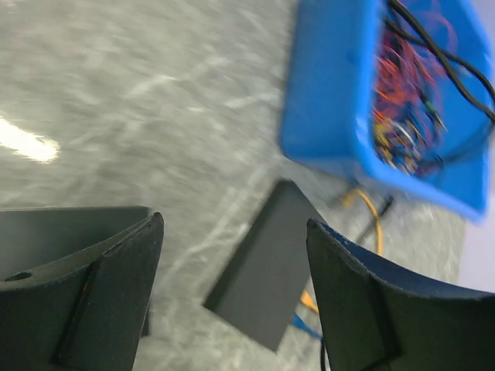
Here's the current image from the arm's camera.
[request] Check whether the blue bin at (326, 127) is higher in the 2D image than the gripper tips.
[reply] Yes.
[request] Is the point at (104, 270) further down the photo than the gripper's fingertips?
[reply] Yes.
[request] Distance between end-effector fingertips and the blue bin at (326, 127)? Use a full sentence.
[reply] The separation between the fingertips and the blue bin at (326, 127) measures 16.9 cm.
